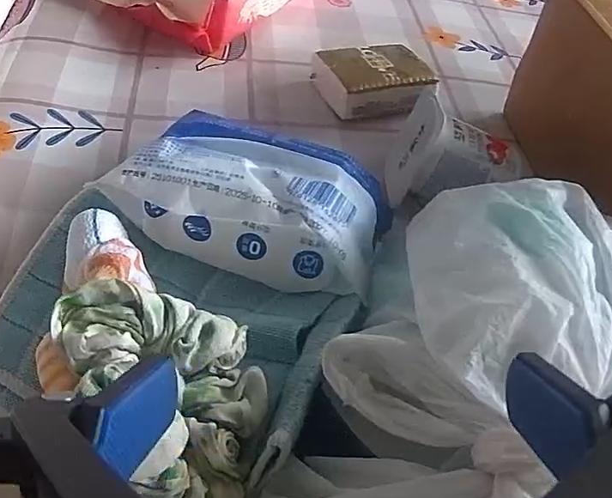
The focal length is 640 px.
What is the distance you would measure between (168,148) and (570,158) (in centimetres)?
24.4

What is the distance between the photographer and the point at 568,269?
21.8 centimetres

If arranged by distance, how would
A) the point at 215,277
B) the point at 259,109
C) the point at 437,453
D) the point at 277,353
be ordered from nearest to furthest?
the point at 437,453 < the point at 277,353 < the point at 215,277 < the point at 259,109

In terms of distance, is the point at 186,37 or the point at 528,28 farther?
the point at 528,28

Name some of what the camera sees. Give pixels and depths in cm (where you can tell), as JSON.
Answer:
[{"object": "white plastic bag", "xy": [517, 264], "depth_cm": 22.4}, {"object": "small gold box", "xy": [375, 80], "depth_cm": 41.9}, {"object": "blue-and-white wipes pack", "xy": [259, 213], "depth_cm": 29.1}, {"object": "floral scrunchie", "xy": [148, 342]}, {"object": "checked table", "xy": [79, 75], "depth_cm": 41.7}, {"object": "white tube", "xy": [452, 157], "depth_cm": 34.1}]

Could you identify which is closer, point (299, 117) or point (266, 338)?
point (266, 338)

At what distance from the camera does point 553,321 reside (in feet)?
0.65

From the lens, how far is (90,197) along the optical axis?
30.8 centimetres

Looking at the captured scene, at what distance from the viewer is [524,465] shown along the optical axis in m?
0.17

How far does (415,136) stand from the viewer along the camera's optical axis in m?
0.37

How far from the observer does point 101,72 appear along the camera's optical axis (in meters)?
0.42

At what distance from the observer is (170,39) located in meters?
0.47

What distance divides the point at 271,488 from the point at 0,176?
9.55 inches

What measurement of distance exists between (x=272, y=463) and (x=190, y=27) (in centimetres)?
32.7

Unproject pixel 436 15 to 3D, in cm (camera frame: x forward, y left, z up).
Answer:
(55.7, -11.9, 21.4)

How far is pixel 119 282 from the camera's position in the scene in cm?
22.2

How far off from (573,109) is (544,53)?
0.171ft

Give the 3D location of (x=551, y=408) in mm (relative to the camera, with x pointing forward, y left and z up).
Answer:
(110, -45, -30)
